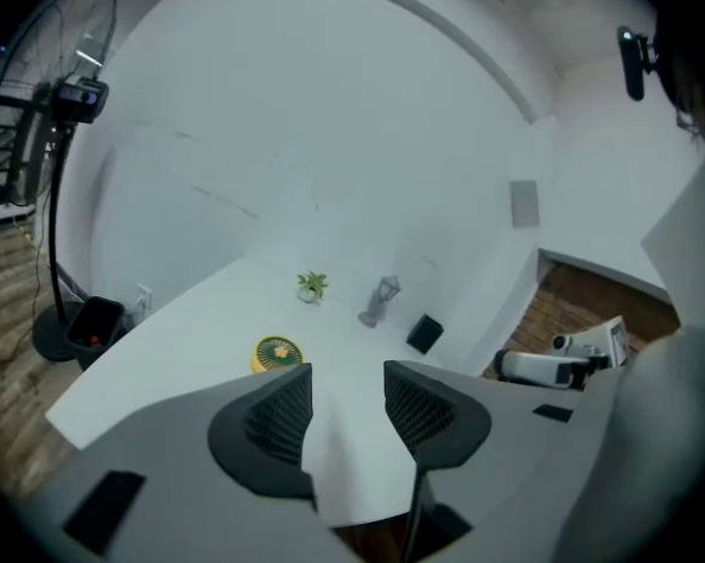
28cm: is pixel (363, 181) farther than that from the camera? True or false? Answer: true
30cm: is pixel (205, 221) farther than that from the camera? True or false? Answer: true
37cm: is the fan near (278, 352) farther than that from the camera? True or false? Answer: false
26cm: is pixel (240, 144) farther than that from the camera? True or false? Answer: true
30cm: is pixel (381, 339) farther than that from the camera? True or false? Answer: true
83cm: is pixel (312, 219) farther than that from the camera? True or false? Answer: false
